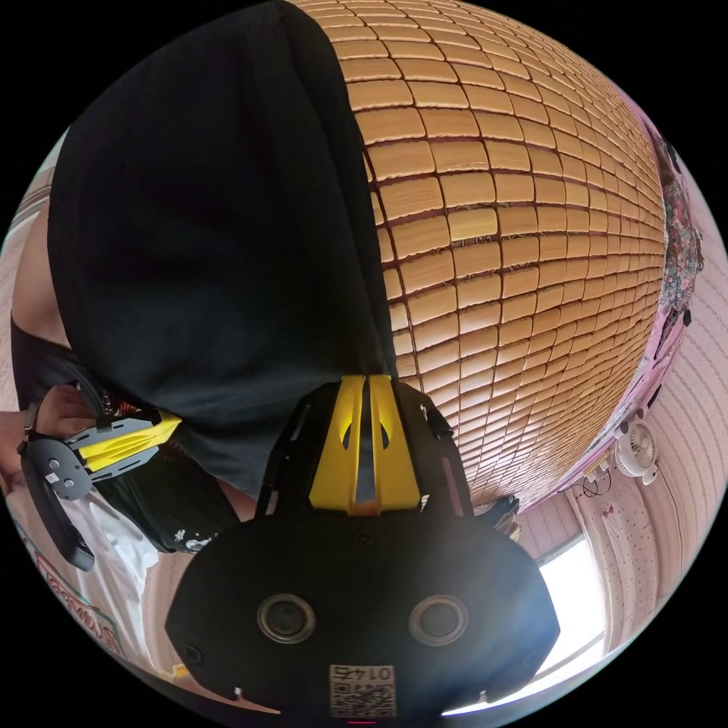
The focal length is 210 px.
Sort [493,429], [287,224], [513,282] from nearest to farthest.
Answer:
1. [287,224]
2. [513,282]
3. [493,429]

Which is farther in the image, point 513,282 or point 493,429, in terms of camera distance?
point 493,429

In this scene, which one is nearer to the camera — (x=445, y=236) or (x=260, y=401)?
(x=445, y=236)

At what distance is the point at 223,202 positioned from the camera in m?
0.076

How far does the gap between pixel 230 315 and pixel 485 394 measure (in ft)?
0.741

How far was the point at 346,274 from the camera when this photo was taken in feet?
0.357

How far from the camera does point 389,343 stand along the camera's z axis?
0.455 ft

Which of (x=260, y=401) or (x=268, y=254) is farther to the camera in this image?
(x=260, y=401)

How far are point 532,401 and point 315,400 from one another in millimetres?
255

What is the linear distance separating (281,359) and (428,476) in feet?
0.371

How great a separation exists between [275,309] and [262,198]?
0.064m

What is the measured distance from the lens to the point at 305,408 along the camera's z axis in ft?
0.297

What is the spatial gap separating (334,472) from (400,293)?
10.6 centimetres

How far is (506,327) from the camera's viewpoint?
0.485 feet

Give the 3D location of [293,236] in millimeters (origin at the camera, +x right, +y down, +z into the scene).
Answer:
(-36, -70, 95)

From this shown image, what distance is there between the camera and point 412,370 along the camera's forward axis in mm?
163

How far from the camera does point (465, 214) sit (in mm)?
98

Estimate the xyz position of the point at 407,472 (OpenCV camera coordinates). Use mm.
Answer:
(15, 34, 66)

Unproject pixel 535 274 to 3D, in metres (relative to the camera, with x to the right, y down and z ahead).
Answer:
(0.133, -0.072, 0.121)

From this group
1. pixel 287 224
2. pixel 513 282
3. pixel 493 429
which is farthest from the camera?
pixel 493 429

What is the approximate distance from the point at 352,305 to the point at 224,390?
0.117 meters

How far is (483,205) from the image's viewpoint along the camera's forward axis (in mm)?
95

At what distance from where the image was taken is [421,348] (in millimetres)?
152
